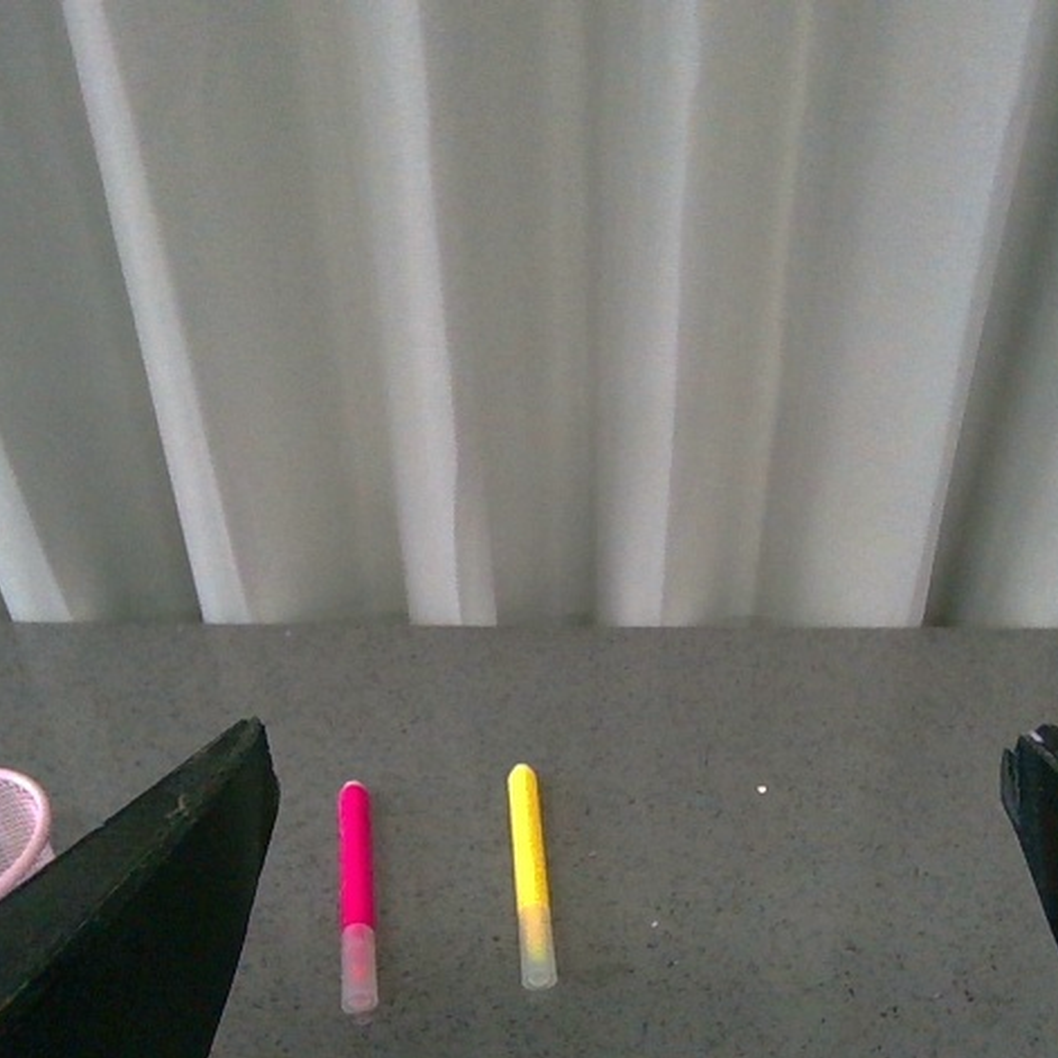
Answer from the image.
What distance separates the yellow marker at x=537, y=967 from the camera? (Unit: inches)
Roughly 15.9 inches.

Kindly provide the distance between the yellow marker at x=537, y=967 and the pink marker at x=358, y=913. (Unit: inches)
Roughly 3.6 inches.

